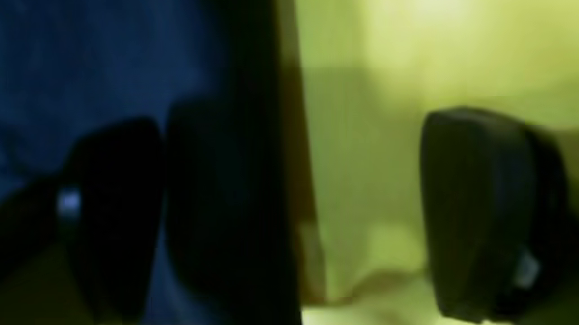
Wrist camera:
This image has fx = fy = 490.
How far does the surface at (405, 44) lie from the point of view of this shot in mm? Just the number.
124
How far does the surface at (400, 197) lie from the point of view of this shot in mm? Just the number.
129
How far does the surface at (217, 232) lie from the point of view of this shot in mm? Just the number.
122
How far does the surface at (222, 128) lie from the point of view of this shot in mm? Just the number.
125
How far does the surface at (512, 40) lie from the point of view of this shot in mm? Just the number.
117
How far does the surface at (375, 319) lie from the point of view of this shot in mm? Just the number.
133
